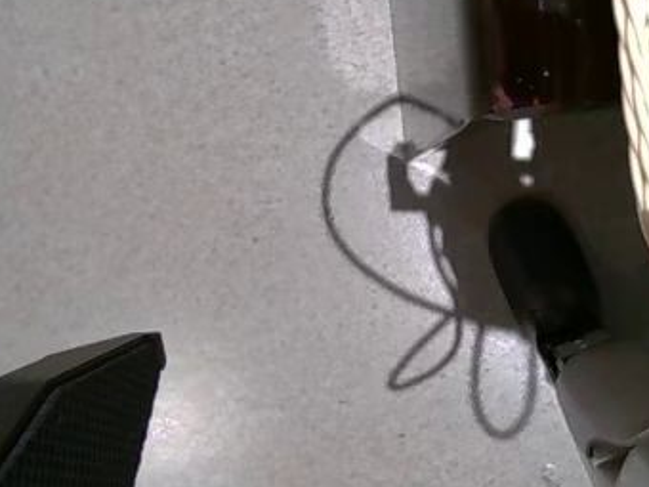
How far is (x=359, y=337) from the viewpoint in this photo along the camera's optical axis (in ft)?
1.92

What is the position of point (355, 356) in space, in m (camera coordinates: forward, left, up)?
(0.587, -0.026, -0.089)

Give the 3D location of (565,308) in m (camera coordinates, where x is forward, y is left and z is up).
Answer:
(0.524, -0.173, -0.047)

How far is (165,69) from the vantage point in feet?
1.95

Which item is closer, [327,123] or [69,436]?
[69,436]

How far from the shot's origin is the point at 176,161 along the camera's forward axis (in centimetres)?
60.0

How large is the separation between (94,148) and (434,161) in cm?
26.8

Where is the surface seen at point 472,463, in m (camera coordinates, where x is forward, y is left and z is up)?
(0.576, -0.117, -0.173)

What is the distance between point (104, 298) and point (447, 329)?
11.00 inches

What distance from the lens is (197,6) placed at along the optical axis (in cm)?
58.2

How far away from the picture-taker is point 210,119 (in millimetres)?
590

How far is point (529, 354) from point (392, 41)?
0.834 ft

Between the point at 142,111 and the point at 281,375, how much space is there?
232mm

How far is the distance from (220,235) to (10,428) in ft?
1.72

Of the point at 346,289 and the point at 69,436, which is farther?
the point at 346,289

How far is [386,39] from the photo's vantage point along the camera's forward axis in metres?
0.55

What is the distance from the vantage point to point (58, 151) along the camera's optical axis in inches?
24.44

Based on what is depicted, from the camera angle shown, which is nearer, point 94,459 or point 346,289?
point 94,459

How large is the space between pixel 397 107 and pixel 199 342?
0.799ft

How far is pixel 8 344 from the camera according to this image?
2.136 feet

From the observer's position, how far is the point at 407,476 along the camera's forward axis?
0.59 metres
